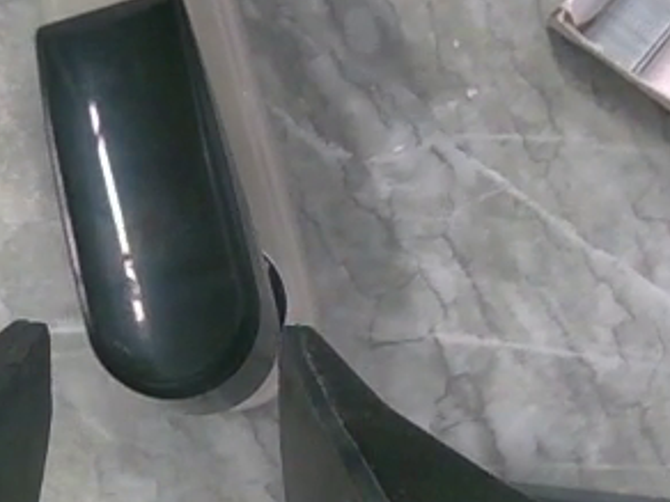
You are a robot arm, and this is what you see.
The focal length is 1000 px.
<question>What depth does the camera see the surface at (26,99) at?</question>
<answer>~20.9 centimetres.</answer>
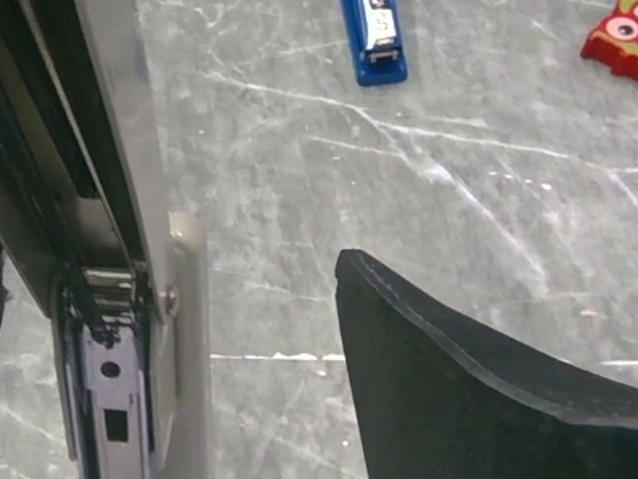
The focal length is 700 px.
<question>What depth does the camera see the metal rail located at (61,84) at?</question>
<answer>~8.1 centimetres.</answer>
